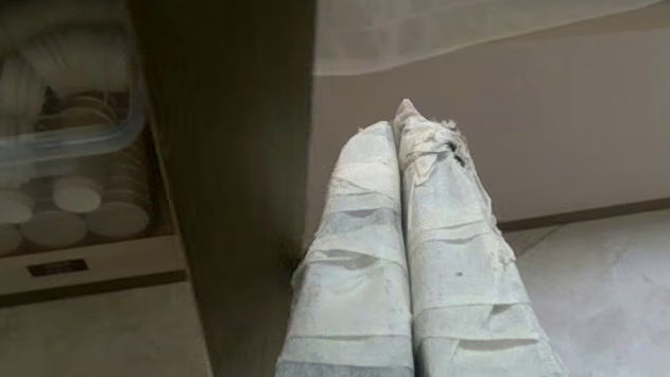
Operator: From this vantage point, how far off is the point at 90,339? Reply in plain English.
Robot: Around 926 mm.
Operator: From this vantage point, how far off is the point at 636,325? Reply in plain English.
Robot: Around 983 mm.
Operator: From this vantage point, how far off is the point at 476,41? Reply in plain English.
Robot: Around 674 mm.
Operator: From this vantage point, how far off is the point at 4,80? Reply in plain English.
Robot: Around 785 mm.
